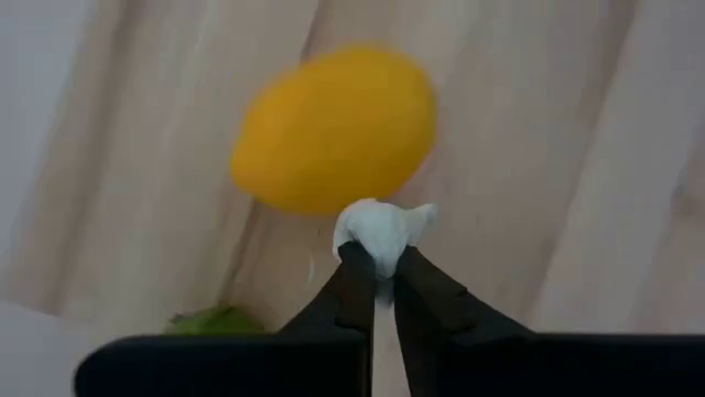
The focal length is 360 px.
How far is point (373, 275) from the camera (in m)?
0.083
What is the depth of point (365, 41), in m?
0.164
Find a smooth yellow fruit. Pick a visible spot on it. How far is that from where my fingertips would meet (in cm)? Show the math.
Where the fingertips would meet: at (388, 264), depth ≈ 11.0 cm
Smooth yellow fruit: at (336, 141), depth ≈ 11.2 cm
Ahead = object depth - fingertip depth = 11.2 - 11.0 = 0.2 cm
Right of the fingertips ≈ -1.6 cm
Down from the fingertips ≈ -3.8 cm
Distance = √(ahead² + right² + down²) = √(0.2² + (-1.6)² + (-3.8)²) = 4.1 cm
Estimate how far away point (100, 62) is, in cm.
15.7
